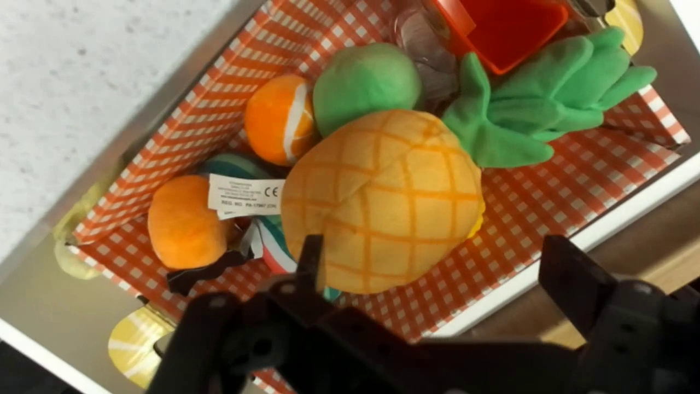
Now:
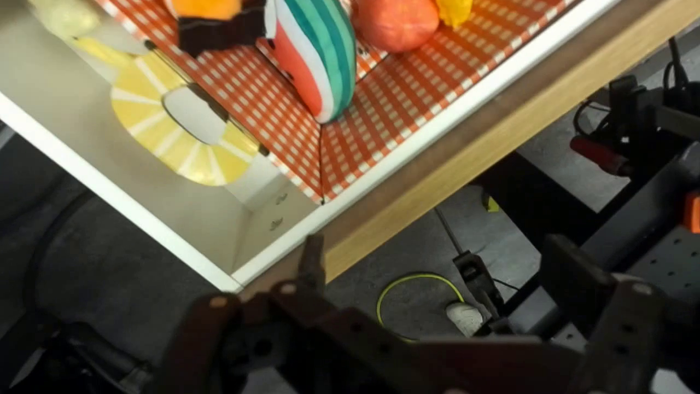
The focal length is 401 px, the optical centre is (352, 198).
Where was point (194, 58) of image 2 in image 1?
[185, 295]
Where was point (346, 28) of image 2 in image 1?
hidden
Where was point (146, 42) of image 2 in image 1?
[139, 297]
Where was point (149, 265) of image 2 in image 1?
hidden
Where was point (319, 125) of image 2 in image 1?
hidden
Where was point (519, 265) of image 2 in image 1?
hidden
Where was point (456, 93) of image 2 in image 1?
[430, 330]
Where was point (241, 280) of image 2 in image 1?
out of view
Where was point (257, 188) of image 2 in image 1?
hidden
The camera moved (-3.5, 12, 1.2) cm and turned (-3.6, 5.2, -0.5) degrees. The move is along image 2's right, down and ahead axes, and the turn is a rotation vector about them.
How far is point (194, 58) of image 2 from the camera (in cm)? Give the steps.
Match in image 1: (185, 295)
Lens distortion: small
Corrected for the turn = (185, 295) rotated by (3.6, -5.2, 0.5) degrees = (142, 271)
Parallax in y = 271 − 58 = 213 px
Pixels from centre = 271 − 198 = 73 px
Depth = (focal length × move down − pixels from centre × move ahead) ÷ parallax = (401 × 12 − 73 × 1.2) ÷ 213 = (4812 − 87.6) ÷ 213 = 4724.4 ÷ 213 = 22.2 cm
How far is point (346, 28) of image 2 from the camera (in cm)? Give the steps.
Match in image 1: hidden, so can't triangulate
Estimated depth ≈ 25.0 cm
